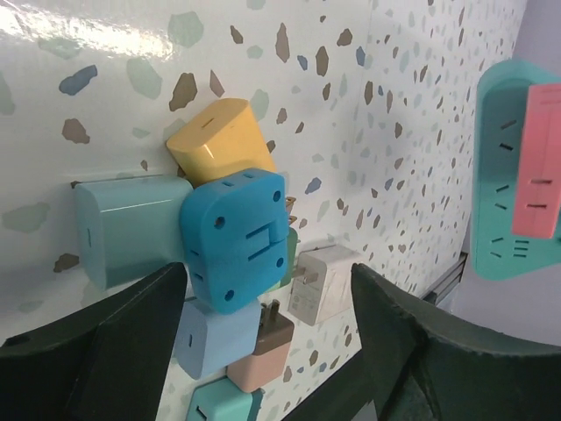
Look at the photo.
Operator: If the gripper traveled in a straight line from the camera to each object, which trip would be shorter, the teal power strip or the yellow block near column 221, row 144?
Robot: the yellow block
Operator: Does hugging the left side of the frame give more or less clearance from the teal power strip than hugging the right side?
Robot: more
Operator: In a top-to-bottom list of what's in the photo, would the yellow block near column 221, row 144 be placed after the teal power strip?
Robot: no
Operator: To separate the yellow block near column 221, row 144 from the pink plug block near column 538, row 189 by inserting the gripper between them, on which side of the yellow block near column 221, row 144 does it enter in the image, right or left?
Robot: right
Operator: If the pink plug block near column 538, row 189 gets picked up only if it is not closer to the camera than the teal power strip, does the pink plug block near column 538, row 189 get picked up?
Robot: no
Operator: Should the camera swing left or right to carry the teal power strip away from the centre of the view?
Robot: left
